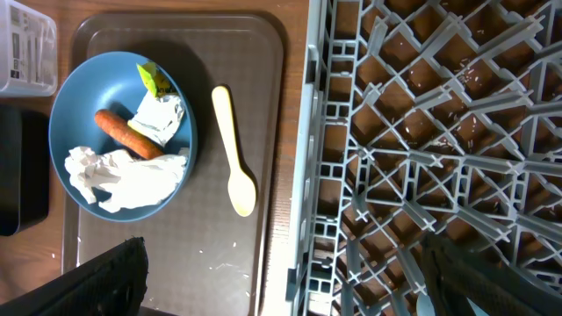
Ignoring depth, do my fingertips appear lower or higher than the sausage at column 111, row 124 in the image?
The fingertips are lower in the image.
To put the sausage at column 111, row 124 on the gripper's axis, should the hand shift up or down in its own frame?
In the gripper's frame, the vertical direction toward the sausage at column 111, row 124 is down.
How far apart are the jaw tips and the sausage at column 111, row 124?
The fingertips are 345 millimeters from the sausage at column 111, row 124.
